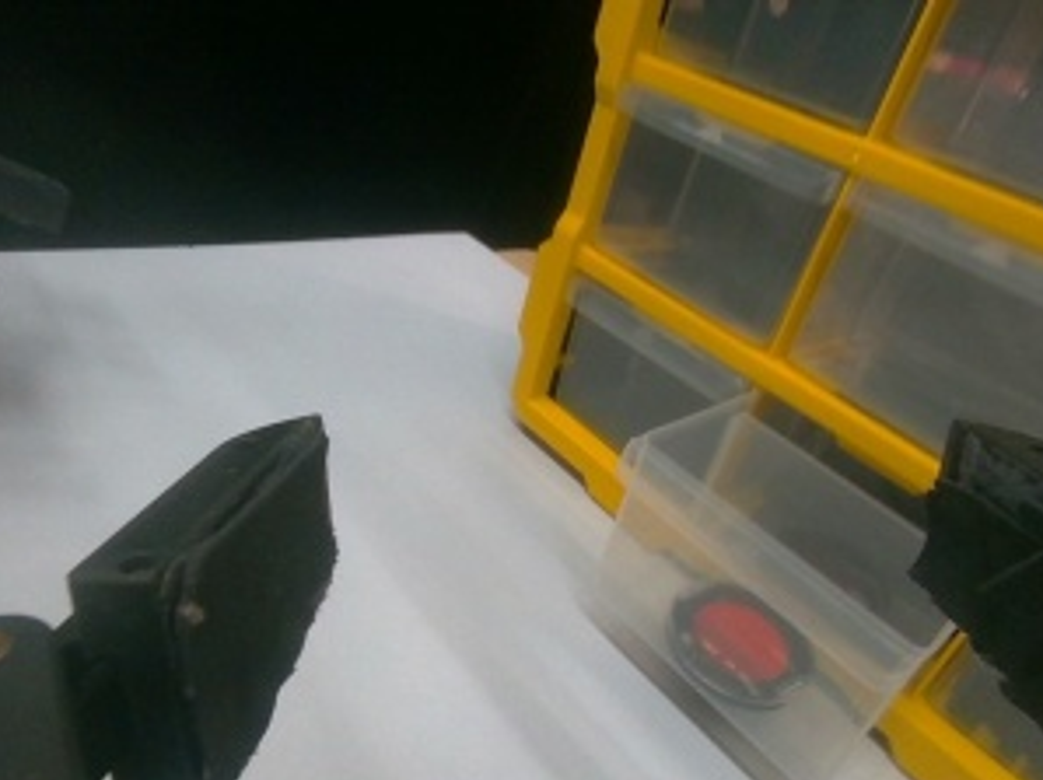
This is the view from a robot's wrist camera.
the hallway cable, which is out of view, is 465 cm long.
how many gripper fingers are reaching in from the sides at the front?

there are two gripper fingers.

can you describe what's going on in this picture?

a gripper with two dark fingers is near a yellow storage cabinet with clear plastic drawers. one drawer is pulled out and has a round red and black object inside. the cabinet sits by a white surface, and the background is very dark.

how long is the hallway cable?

465 cm

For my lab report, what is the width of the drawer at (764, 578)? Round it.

11 cm.

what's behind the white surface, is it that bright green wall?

it isn't a bright green wall, the background there is black.

